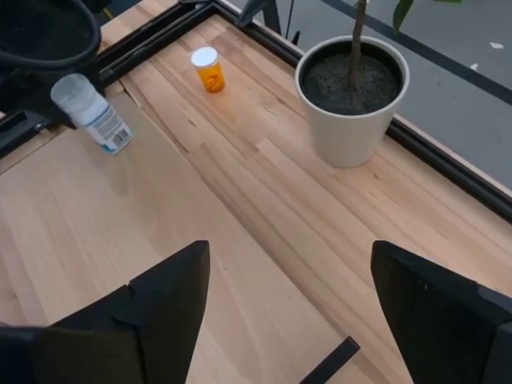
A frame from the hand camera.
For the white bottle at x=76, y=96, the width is 0.037 m.
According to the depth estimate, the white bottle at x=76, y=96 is 0.334 m from the camera.
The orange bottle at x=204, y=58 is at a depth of 0.571 m.
